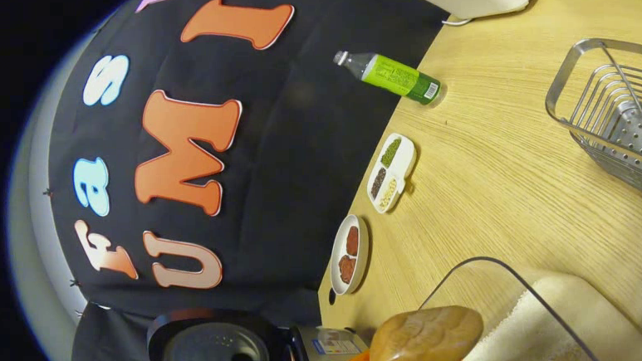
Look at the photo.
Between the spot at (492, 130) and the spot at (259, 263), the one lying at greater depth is the spot at (259, 263).
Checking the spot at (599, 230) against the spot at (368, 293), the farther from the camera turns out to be the spot at (368, 293).
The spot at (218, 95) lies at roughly 636 mm from the camera.
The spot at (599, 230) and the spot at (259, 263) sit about 944 mm from each other.
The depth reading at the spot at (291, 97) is 664 mm.
